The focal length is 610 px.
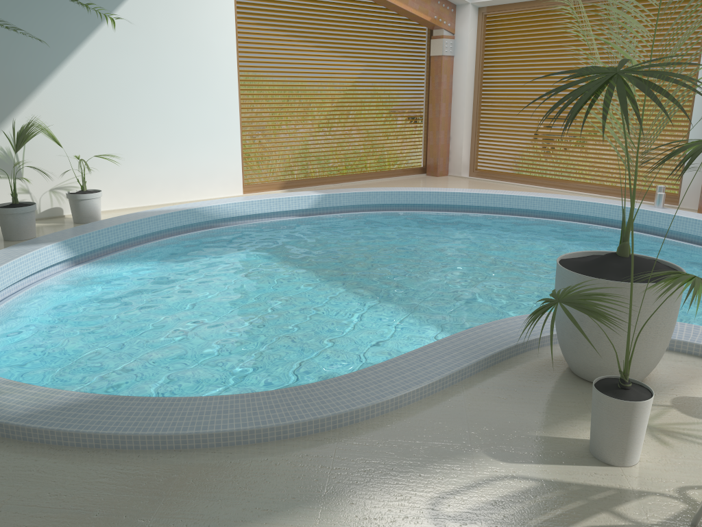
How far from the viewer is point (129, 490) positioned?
248cm

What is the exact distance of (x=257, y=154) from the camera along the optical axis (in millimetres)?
16786

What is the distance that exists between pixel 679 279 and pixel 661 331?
77 cm

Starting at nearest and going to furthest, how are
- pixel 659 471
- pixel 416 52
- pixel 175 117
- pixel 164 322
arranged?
pixel 659 471, pixel 164 322, pixel 175 117, pixel 416 52

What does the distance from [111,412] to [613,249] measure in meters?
6.23

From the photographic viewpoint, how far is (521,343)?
376cm

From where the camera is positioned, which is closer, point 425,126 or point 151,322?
point 151,322

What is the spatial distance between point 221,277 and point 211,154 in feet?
10.9

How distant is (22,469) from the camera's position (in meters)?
2.62

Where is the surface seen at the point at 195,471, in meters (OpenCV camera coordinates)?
(-0.67, 0.89, 2.61)

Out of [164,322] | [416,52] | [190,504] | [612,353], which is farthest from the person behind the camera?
[416,52]

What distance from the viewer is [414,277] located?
20.4 ft

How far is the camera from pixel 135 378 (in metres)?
4.01

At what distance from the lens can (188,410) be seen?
294 centimetres

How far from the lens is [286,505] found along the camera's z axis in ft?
7.86

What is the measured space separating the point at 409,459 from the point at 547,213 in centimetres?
711

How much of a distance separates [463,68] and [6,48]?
731 centimetres

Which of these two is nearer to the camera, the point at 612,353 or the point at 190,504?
the point at 190,504

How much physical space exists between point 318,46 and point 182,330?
6.85 m

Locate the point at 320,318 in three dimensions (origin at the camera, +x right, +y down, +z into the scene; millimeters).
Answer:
(-255, 456, 5090)

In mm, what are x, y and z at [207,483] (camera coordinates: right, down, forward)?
(-597, 914, 2528)

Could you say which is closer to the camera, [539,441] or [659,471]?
[659,471]

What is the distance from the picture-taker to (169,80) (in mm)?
8302
